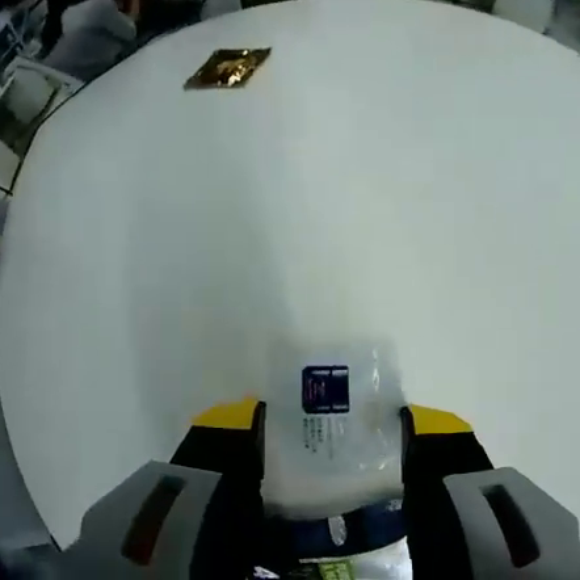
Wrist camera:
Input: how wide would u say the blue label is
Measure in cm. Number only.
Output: 2.1
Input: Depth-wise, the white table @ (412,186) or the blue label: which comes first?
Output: blue label
